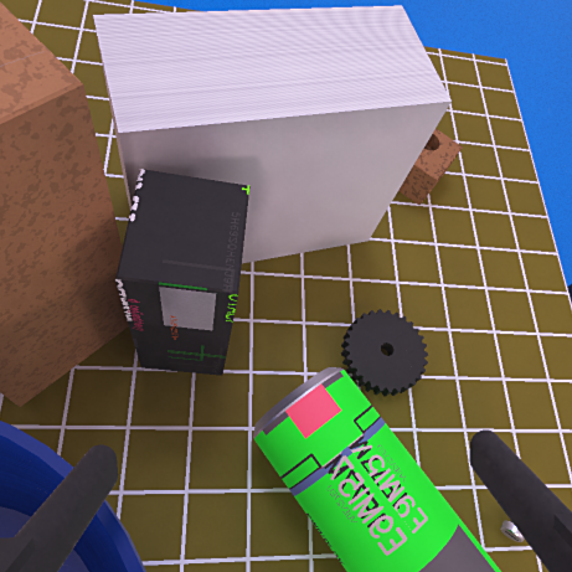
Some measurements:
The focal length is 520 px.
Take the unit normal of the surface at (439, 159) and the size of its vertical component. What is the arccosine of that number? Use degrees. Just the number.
0
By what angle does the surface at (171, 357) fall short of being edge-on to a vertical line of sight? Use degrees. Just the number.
0
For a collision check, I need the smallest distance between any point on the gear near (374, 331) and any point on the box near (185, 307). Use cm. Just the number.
6.4
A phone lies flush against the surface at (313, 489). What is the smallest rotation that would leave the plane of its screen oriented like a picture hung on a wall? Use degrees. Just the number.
34
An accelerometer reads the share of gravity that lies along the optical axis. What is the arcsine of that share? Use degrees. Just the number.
62
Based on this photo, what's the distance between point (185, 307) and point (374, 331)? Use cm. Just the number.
12.8
